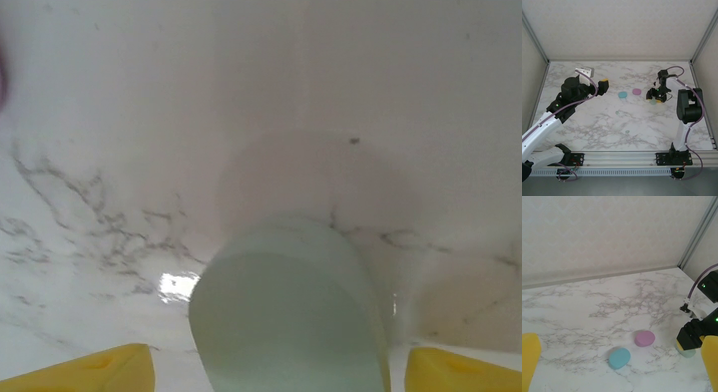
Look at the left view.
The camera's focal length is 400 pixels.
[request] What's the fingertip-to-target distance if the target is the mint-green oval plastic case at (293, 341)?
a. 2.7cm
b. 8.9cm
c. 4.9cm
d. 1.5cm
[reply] d.
